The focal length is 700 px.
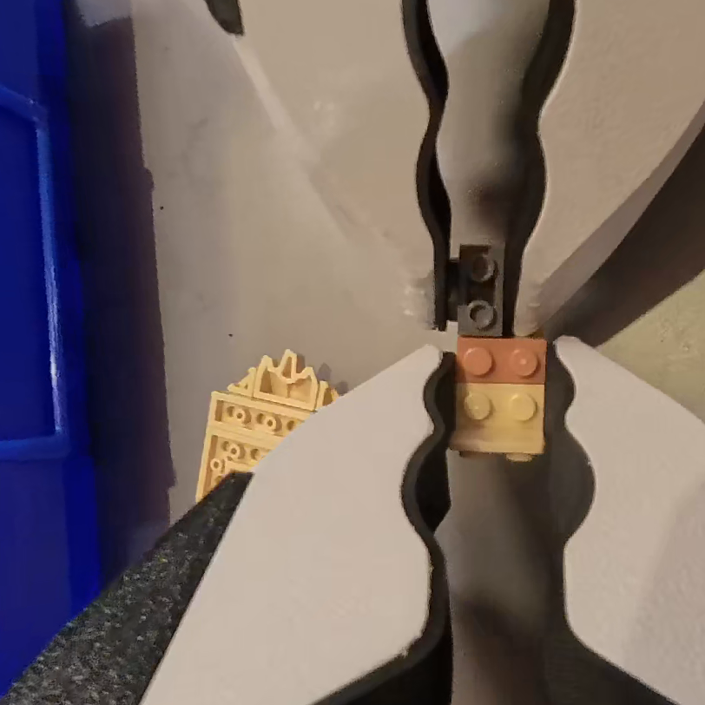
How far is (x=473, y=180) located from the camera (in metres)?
0.156

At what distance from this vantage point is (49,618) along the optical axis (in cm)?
15.8

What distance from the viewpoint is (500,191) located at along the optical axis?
15.2cm

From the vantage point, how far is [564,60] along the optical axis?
9.1cm

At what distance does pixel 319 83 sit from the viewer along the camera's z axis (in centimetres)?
10.0

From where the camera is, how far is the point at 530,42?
0.152m

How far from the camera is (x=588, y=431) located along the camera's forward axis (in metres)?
0.095

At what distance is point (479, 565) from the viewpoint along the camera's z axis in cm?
14.6

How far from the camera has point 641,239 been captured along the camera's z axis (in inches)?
5.35
